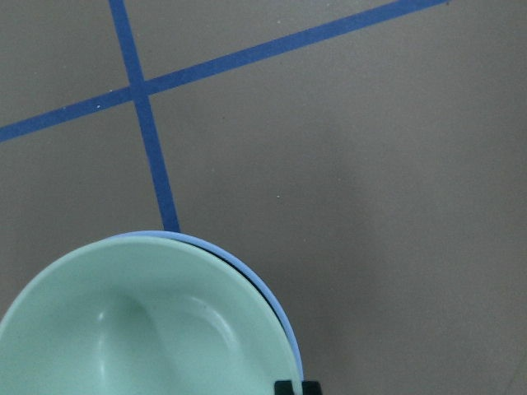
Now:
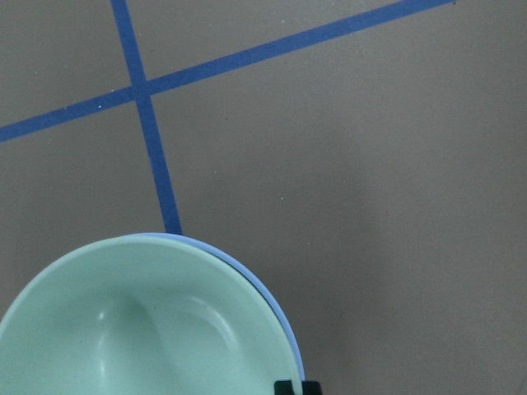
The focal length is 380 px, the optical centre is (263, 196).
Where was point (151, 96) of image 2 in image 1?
[150, 96]
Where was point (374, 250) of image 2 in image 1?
[369, 247]
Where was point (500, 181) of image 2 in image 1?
[492, 178]
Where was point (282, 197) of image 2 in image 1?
[278, 195]
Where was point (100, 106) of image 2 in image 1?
[98, 106]
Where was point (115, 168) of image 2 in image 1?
[114, 167]
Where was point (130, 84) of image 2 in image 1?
[128, 84]
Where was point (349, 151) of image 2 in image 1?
[344, 149]
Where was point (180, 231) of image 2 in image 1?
[178, 229]
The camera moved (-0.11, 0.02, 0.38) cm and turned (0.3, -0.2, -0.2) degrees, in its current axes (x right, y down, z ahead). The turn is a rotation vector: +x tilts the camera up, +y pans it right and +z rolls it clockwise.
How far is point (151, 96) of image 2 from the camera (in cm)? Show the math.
Match in image 1: (150, 96)
Lens distortion: small
With the camera's turn undone = (150, 96) rotated by (-0.3, 0.2, 0.2) degrees = (152, 98)
Shift in y = 98 - 96 = 2 px, too small to triangulate
Depth by eye ≈ 24.1 cm
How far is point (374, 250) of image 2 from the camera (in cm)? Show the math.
Match in image 1: (369, 247)
Lens distortion: small
With the camera's turn undone = (369, 247) rotated by (-0.3, 0.2, 0.2) degrees = (370, 249)
Shift in x = 370 - 374 = -4 px, too small to triangulate
Depth by eye ≈ 21.8 cm
